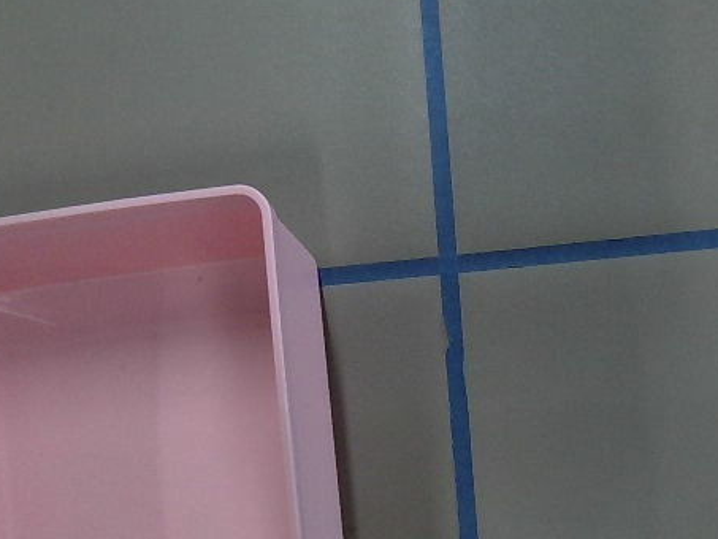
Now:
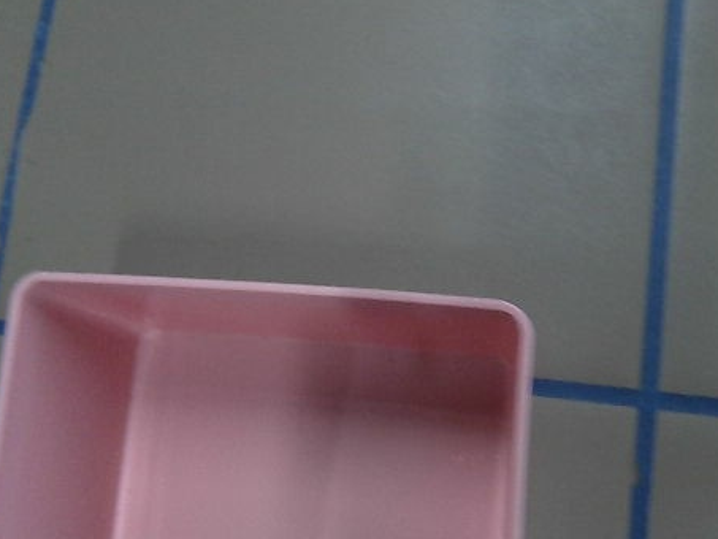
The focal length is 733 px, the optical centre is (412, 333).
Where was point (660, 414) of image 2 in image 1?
[460, 277]
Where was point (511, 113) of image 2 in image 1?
[271, 10]
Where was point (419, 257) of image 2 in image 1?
[208, 172]
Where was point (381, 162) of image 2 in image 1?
[155, 86]
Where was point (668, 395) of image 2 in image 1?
[465, 256]
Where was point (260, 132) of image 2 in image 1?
[33, 80]
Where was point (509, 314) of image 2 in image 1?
[248, 197]
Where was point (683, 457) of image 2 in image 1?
[489, 313]
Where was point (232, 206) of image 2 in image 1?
[20, 160]
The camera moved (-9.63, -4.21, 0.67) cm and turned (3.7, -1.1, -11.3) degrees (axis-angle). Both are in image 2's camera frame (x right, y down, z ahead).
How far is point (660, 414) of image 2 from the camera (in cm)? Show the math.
Same point in image 1: (460, 277)
Lens distortion: small
With the camera's turn undone = (460, 277) rotated by (-3.7, 1.1, 11.3) degrees = (479, 336)
Parallax in x = 479 - 660 = -181 px
Pixels from centre = 479 - 412 = 67 px
Depth = (focal length * move right - pixels from centre * move ahead) / parallax = (733 * (-9.63) - 67 * 0.67) / (-181) = (-7058.79 - 44.89) / (-181) = -7103.68 / (-181) = 39.2 cm
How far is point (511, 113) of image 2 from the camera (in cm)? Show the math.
Same point in image 1: (271, 10)
Lens distortion: small
With the camera's turn undone = (271, 10) rotated by (-3.7, 1.1, 11.3) degrees = (348, 46)
Parallax in x = 348 - 511 = -163 px
Pixels from centre = 348 - 412 = -64 px
Depth = (focal length * move right - pixels from centre * move ahead) / parallax = (733 * (-9.63) - (-64) * 0.67) / (-163) = (-7058.79 - (-42.88)) / (-163) = -7015.91 / (-163) = 43.0 cm
